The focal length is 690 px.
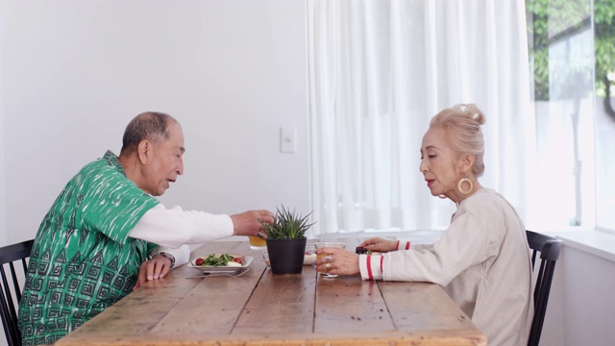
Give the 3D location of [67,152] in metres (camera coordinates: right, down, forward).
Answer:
(-1.17, -0.10, 3.37)

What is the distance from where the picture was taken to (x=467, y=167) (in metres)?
2.06

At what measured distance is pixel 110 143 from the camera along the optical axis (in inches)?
133

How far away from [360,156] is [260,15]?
0.85 m

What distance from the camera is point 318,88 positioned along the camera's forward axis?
3.44m

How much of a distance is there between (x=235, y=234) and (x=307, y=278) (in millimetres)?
346

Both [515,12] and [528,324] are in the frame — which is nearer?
[528,324]

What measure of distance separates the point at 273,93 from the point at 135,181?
125 centimetres

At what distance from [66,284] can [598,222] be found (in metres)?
2.44

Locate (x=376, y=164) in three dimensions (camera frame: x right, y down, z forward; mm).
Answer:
(340, -40, 3418)

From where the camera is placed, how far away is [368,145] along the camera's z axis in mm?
3439

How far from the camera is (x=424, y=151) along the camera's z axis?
82.7 inches

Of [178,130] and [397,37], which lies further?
[397,37]

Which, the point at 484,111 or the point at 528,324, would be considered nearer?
the point at 528,324

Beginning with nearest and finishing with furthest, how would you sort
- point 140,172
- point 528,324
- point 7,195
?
point 528,324
point 140,172
point 7,195

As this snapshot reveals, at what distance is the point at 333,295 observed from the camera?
62.7 inches

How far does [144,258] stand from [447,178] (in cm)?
98

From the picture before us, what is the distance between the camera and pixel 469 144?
6.68 ft

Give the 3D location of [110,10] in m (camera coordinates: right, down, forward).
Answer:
(-0.96, -0.80, 3.38)

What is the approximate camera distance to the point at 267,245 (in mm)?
1916

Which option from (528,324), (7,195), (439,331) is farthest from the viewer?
(7,195)

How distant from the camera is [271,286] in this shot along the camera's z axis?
172 cm

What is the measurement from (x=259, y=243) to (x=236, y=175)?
3.97ft
